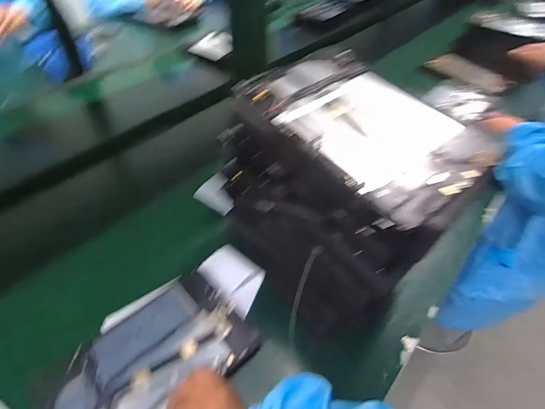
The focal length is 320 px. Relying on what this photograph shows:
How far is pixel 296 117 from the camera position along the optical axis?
33.1 cm

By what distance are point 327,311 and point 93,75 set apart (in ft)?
3.08

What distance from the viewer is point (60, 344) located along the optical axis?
0.47 meters

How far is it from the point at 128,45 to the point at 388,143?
1133 millimetres

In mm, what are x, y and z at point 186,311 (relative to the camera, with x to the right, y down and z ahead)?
(-122, 151, 457)

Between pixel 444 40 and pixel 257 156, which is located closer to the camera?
pixel 257 156

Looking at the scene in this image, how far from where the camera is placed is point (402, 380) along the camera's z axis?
1154 mm

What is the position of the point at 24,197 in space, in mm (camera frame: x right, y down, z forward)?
(-516, -14, 672)

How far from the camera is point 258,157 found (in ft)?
1.27

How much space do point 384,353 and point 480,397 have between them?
2.960 feet

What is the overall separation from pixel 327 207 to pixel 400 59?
1.19 metres

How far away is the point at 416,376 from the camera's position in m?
1.14

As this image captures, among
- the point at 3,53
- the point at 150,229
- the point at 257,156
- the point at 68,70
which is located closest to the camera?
the point at 257,156

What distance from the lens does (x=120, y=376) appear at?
1.310 feet

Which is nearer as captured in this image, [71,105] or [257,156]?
[257,156]

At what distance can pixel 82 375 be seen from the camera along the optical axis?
0.40 metres

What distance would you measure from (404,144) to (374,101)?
0.07m

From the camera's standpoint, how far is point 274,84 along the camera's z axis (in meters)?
0.36

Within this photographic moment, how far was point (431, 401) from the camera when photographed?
111.1 centimetres

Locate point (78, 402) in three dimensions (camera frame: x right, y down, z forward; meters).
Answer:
(-0.226, 0.232, 0.378)

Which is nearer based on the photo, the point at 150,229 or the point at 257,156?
the point at 257,156

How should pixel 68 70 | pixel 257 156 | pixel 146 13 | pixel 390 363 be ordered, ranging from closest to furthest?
pixel 257 156, pixel 390 363, pixel 68 70, pixel 146 13

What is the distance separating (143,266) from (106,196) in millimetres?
291
